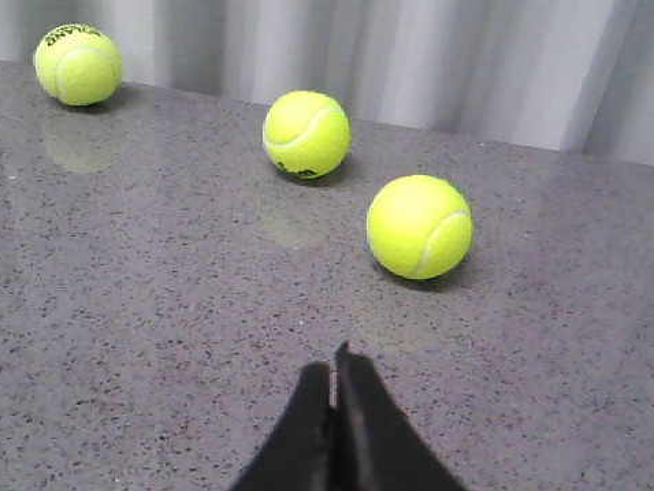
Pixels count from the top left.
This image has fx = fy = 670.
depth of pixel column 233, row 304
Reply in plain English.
About 15.5 inches from the camera.
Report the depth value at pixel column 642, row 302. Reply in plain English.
Roughly 17.8 inches from the viewpoint.
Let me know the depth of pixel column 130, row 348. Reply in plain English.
It's about 13.9 inches away.
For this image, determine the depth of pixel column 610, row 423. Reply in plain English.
About 14.1 inches.
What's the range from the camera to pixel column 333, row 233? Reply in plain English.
About 18.5 inches from the camera.
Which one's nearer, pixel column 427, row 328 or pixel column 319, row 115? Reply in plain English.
It's pixel column 427, row 328.
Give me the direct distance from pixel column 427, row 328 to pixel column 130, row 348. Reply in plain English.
Just about 6.6 inches.
